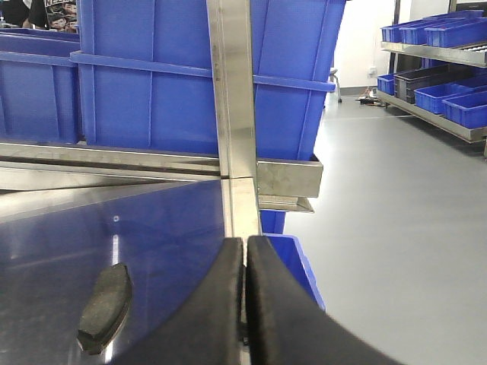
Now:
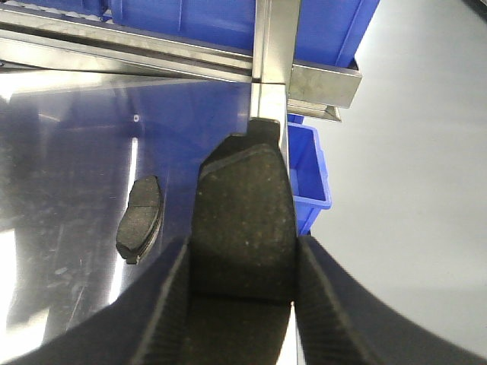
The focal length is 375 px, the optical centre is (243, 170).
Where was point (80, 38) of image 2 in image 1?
[54, 160]
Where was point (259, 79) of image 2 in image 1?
[228, 176]
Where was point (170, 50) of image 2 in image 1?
[141, 162]
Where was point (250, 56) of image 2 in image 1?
[217, 158]
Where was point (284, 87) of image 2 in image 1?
[251, 179]
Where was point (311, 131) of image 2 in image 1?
[292, 239]
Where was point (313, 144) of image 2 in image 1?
[296, 251]
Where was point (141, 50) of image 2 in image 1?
[114, 165]
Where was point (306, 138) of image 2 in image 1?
[288, 246]
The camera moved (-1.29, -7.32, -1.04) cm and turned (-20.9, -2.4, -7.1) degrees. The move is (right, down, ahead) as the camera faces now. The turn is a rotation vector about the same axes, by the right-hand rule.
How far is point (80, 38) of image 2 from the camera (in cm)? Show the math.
In image 1: (54, 160)
Lens distortion: small
Without the rotation = (54, 160) rotated by (20.9, 2.4, 7.1) degrees = (69, -8)
Shift in y = -8 - 38 = -46 px
Pixels from centre = -8 - 170 = -178 px
Depth = (focal length × move down - pixels from centre × move ahead) / shift = (375 × (-7.32) - (-178) × (-1.04)) / (-46) = (-2745 - 185.12) / (-46) = -2930.12 / (-46) = 63.7 cm
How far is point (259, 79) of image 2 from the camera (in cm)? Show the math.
In image 1: (228, 176)
Lens distortion: small
Without the rotation = (228, 176) rotated by (20.9, 2.4, 7.1) degrees = (252, 33)
Shift in y = 33 - 79 = -46 px
Pixels from centre = 33 - 170 = -137 px
Depth = (focal length × move down - pixels from centre × move ahead) / shift = (375 × (-7.32) - (-137) × (-1.04)) / (-46) = (-2745 - 142.48) / (-46) = -2887.48 / (-46) = 62.8 cm
